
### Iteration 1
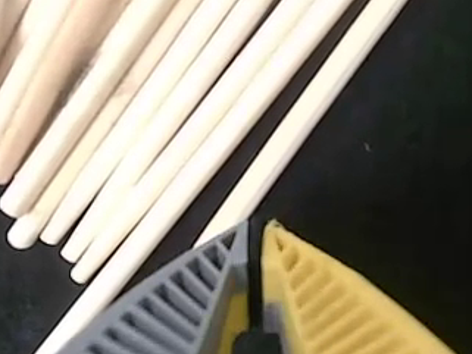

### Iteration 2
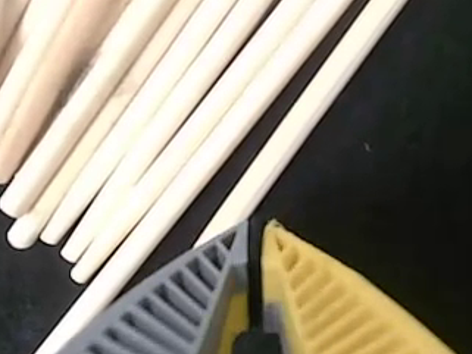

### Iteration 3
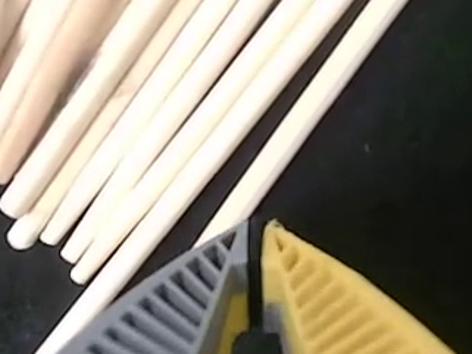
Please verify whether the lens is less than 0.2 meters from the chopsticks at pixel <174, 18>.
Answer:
yes
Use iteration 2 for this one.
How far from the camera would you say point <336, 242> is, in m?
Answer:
0.136 meters
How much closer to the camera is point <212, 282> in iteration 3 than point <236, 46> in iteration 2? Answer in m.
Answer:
0.021 meters
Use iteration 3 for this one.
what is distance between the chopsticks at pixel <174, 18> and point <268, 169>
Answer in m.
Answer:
0.036 meters
